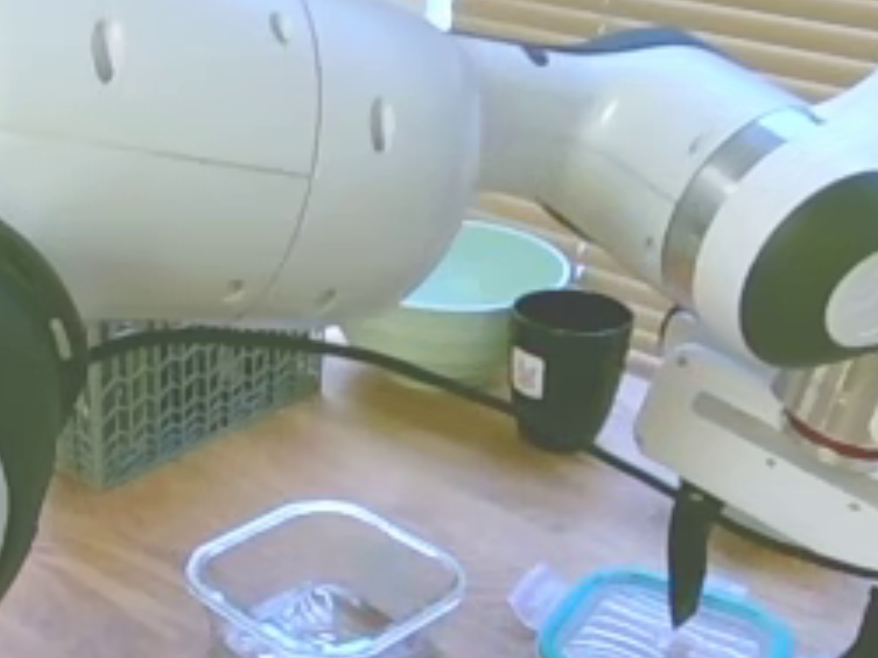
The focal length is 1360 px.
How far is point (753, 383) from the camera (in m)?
0.657
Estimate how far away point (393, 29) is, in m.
0.381
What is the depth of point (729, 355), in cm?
66.4
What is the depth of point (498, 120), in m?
0.537
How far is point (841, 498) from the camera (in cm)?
64.4
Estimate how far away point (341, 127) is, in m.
0.365
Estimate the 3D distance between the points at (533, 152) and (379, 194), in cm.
20.7
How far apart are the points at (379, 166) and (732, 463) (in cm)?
37.9
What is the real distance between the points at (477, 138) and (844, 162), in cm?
17.4
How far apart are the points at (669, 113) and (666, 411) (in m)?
0.198
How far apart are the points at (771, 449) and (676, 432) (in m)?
0.052
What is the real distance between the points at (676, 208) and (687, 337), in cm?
16.2
